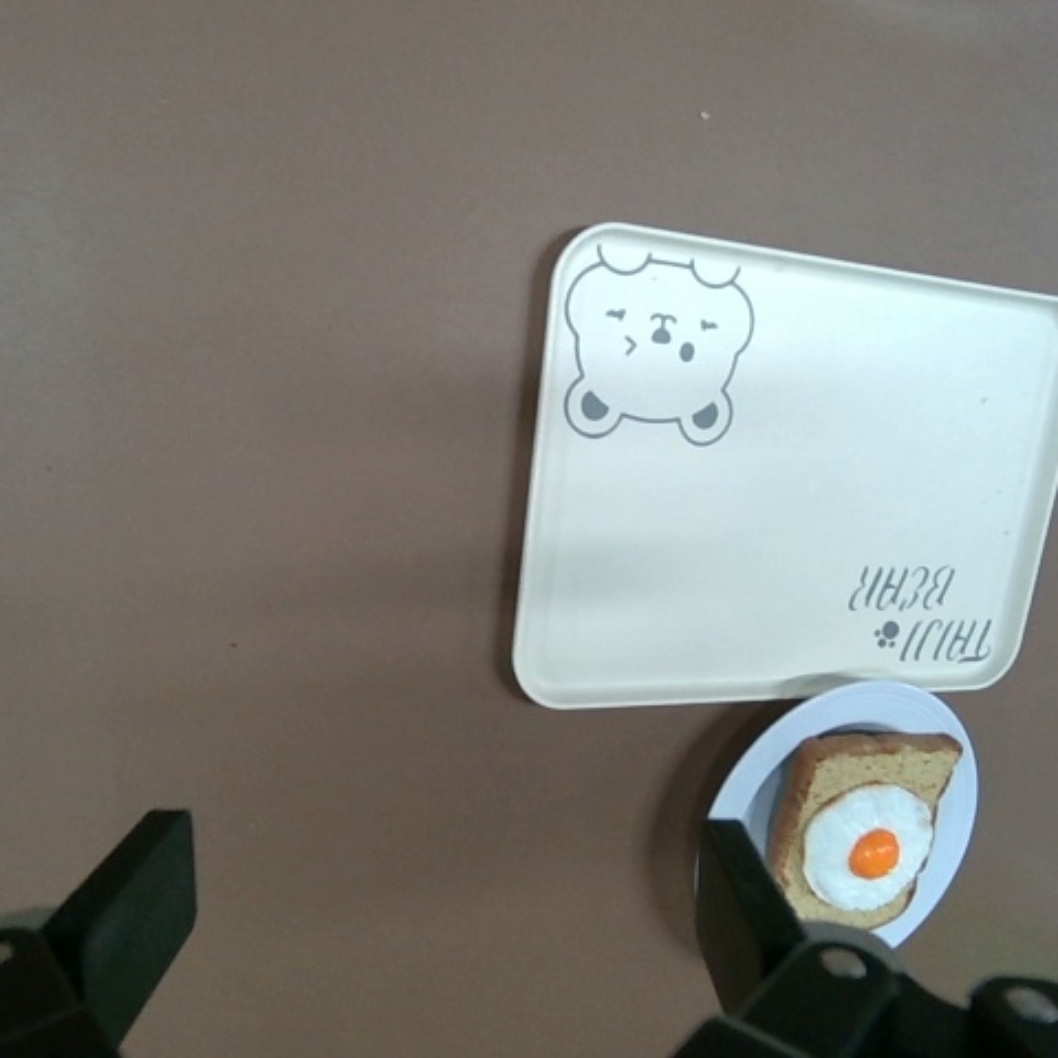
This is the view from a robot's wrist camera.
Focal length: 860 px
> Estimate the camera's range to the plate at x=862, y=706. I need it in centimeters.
53 cm.
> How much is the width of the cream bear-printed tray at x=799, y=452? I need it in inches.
11 in.
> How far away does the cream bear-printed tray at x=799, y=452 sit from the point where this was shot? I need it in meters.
0.51 m.
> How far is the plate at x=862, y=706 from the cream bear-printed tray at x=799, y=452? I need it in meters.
0.17 m.
